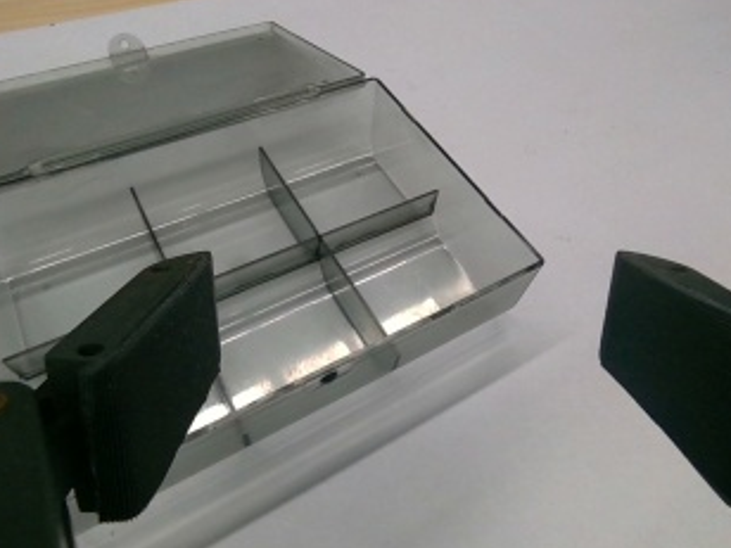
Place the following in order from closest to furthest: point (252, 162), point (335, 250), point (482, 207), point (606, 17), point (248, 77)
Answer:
point (482, 207) < point (335, 250) < point (252, 162) < point (248, 77) < point (606, 17)

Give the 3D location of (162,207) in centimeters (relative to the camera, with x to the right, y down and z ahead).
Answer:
(-9.4, -3.1, 24.2)

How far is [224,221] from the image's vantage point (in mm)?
242

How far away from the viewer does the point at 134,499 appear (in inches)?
2.87

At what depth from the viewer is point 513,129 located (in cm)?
29.9

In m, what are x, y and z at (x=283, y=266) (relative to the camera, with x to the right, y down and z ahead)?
(-0.034, -0.003, 0.217)

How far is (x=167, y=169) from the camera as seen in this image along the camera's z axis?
0.750ft

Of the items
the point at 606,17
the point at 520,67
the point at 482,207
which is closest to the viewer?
the point at 482,207

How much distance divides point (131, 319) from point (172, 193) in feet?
0.583

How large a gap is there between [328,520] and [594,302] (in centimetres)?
15.0

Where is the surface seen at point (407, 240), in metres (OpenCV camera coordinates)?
(0.020, -0.016, 0.243)

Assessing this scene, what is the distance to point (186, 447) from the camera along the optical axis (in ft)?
0.473

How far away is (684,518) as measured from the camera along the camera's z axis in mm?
183

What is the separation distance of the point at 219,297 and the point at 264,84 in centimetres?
14.6

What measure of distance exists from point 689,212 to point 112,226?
0.292 m

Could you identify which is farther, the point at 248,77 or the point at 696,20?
the point at 696,20

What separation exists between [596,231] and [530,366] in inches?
3.55

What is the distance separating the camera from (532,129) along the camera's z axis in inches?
11.83

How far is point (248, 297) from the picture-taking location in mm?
220

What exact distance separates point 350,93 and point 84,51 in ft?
0.588

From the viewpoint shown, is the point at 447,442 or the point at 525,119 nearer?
the point at 447,442

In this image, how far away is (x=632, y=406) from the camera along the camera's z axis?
0.676 feet

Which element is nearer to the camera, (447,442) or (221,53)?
(447,442)
